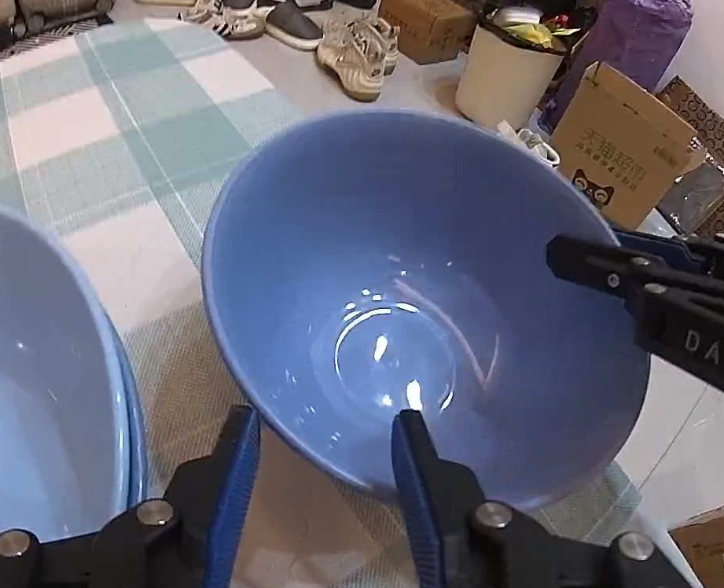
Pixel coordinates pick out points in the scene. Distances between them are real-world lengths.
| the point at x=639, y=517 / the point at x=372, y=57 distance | 141.5 cm |
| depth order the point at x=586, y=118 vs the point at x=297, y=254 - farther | the point at x=586, y=118 |
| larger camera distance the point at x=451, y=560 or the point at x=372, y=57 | the point at x=372, y=57 |
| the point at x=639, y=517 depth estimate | 25.5 cm |
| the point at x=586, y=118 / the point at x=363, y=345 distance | 140.6 cm |
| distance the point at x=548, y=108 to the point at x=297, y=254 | 163.0 cm |
